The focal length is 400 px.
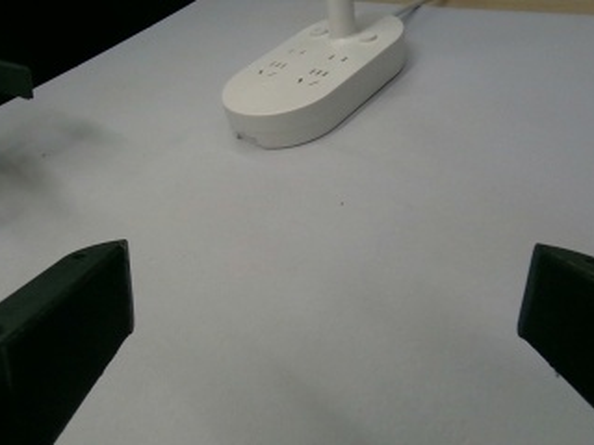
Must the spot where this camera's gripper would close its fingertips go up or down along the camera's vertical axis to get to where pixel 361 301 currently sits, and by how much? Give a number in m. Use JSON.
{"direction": "down", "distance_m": 0.032}

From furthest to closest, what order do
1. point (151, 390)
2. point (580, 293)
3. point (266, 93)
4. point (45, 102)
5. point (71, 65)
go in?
point (71, 65)
point (45, 102)
point (266, 93)
point (151, 390)
point (580, 293)

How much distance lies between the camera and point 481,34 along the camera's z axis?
14.27 inches

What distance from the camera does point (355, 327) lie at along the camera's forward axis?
0.191 meters

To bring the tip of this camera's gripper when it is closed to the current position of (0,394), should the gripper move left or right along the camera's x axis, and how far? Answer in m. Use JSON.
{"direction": "left", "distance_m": 0.047}

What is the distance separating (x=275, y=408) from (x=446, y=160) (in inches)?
7.04

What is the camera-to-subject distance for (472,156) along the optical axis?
25.4 cm

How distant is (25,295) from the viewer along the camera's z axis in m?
0.067

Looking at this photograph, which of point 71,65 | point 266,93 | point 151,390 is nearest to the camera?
point 151,390

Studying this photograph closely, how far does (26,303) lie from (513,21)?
43.0 cm

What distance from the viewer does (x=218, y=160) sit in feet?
1.016

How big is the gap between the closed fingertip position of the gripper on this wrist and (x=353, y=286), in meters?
0.100

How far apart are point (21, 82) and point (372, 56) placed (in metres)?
0.276

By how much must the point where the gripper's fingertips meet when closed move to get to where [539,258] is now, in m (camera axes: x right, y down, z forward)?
(0.045, 0.001, -0.028)

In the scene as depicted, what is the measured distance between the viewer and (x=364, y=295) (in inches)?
7.92

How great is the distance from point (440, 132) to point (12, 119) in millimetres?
470

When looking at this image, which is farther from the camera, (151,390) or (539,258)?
(151,390)

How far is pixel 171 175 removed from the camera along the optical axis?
1.016 ft

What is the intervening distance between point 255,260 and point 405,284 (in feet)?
0.275

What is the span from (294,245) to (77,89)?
0.400 meters

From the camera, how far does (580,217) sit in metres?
0.207

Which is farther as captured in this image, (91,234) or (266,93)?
(266,93)

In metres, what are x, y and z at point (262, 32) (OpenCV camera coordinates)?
(-0.041, -0.226, 0.477)

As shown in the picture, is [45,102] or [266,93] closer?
[266,93]

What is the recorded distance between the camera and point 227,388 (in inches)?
7.17

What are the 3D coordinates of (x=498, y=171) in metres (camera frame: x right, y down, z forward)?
(0.119, -0.030, 0.241)

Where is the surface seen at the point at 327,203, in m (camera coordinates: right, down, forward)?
(0.019, -0.012, 0.252)
